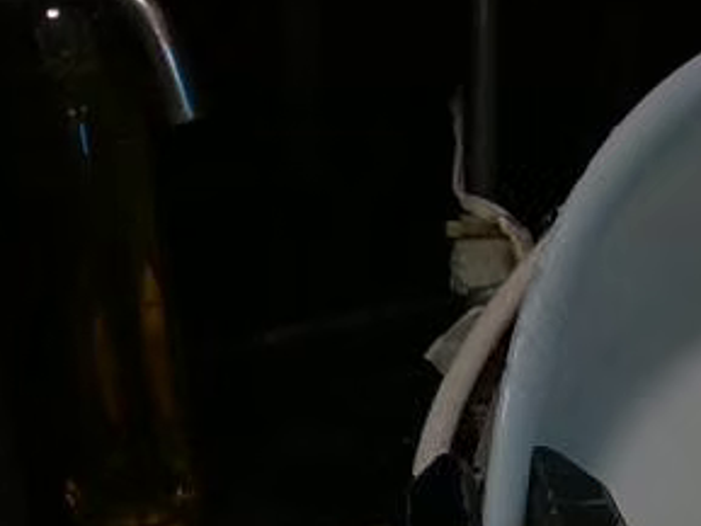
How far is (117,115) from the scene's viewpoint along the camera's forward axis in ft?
1.29

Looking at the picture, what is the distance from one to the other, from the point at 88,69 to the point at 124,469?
16.7 cm

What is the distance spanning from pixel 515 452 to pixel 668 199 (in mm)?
50

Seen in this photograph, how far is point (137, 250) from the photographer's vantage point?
40.1 cm

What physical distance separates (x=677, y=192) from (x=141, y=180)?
0.30 m

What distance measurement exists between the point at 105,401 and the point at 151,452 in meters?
0.03

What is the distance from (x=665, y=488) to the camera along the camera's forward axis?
0.13 meters

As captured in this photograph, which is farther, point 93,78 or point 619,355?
point 93,78

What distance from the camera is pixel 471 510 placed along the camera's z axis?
0.290 feet

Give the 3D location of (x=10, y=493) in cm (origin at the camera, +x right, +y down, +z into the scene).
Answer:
(-13.1, 8.9, 38.2)

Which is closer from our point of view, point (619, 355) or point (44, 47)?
point (619, 355)

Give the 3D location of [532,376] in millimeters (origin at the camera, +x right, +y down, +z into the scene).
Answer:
(18, 11, 94)

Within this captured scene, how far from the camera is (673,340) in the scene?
13.6 centimetres

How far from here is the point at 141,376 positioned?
1.363 feet

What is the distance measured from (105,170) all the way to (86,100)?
0.088 feet

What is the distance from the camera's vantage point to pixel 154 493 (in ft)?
1.43

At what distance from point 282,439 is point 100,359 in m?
0.13

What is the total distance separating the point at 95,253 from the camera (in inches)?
15.53

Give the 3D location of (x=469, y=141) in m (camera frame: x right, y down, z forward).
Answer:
(0.060, -0.061, 0.500)

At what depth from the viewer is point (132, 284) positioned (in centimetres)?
40.4
